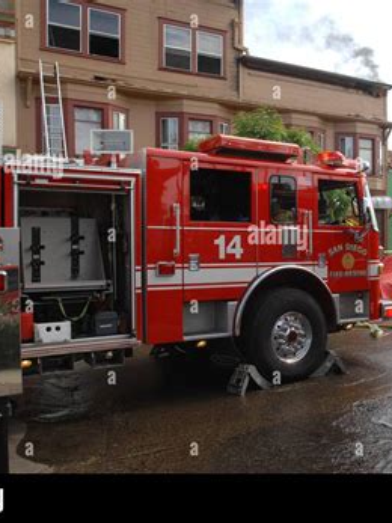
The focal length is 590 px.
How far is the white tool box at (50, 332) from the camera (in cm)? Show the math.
Edges: (34, 333), (71, 330)
Actual size ≈ 33.7 cm
Size in the image = √((71 - 34)² + (333 - 330)²) = 37 px
Depth = focal length · actual size / size in the image = 590 · 33.7 / 37 = 537.4 cm
